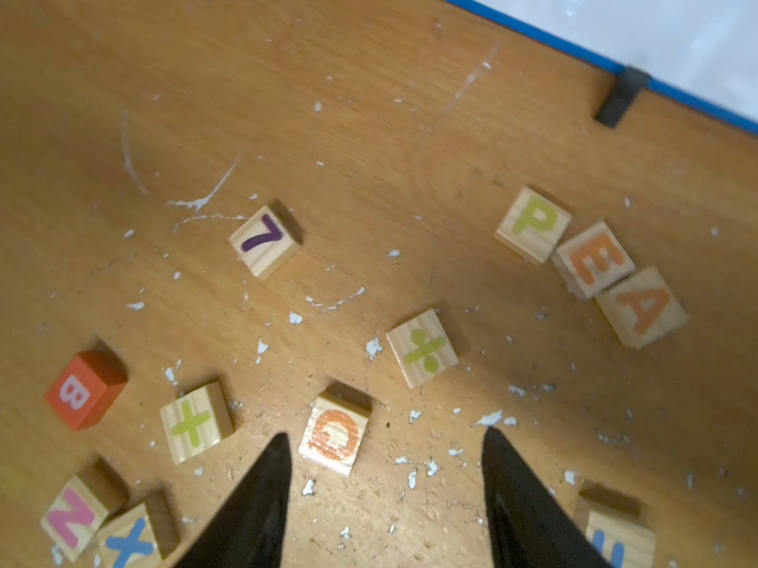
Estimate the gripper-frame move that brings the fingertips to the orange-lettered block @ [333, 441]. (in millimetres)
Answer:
The gripper should go 21mm to the left, 79mm down and 62mm forward.
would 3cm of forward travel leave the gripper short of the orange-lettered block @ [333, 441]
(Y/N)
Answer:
Y
